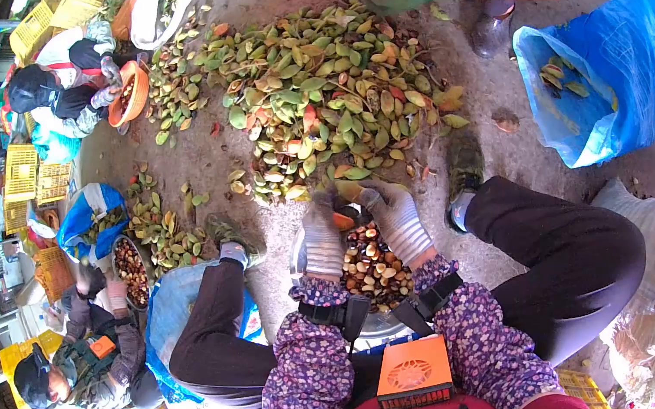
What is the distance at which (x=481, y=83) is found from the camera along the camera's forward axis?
55.5 centimetres

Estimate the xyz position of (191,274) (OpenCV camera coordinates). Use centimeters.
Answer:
(-44.0, 21.7, 76.0)

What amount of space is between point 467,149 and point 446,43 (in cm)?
30.7

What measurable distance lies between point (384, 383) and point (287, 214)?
0.549 meters

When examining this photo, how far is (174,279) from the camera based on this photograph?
0.717 m

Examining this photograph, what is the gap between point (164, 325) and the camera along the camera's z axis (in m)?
0.645

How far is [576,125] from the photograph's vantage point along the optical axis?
0.439 m

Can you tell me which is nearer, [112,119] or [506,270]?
[506,270]

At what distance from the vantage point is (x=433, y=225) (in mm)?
629

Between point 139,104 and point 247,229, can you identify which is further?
point 139,104

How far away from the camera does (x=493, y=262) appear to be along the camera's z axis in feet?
1.918

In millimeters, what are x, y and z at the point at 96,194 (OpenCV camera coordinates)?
(-1131, -80, 937)

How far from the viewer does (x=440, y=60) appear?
57.7cm

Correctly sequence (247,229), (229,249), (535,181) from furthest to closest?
1. (247,229)
2. (229,249)
3. (535,181)

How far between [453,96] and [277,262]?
66.8 centimetres

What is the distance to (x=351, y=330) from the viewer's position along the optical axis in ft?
1.176

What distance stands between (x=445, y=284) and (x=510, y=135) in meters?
0.469

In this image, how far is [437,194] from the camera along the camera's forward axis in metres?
0.619

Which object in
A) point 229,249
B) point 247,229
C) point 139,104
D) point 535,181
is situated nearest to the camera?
point 535,181

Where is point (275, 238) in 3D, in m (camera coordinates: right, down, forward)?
(-0.153, 0.099, 0.771)

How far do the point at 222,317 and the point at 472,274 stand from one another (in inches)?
24.18

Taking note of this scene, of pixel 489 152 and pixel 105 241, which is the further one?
pixel 105 241

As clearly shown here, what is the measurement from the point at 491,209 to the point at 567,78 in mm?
511
